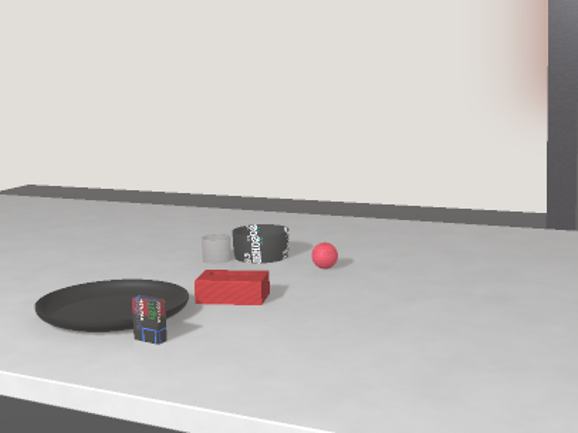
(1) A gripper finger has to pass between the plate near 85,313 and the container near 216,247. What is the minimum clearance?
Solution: About 19.6 centimeters.
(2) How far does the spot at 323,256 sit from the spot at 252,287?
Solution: About 20.7 centimeters.
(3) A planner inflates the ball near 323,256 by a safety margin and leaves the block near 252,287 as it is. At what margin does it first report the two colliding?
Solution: About 14.3 centimeters.
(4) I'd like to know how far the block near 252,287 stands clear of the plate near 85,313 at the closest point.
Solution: About 1.2 centimeters.
